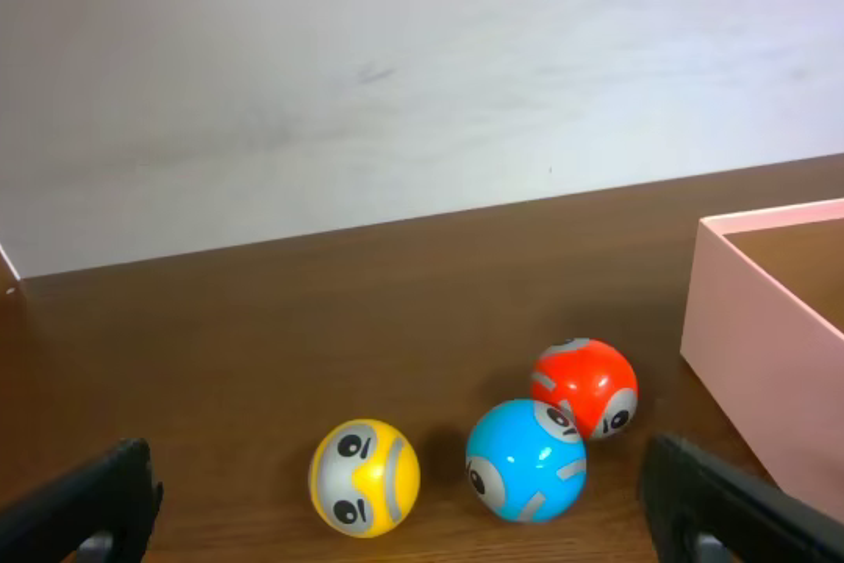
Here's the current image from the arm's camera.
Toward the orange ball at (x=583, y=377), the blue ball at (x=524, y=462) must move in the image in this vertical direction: up.
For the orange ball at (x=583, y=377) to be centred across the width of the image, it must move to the left.
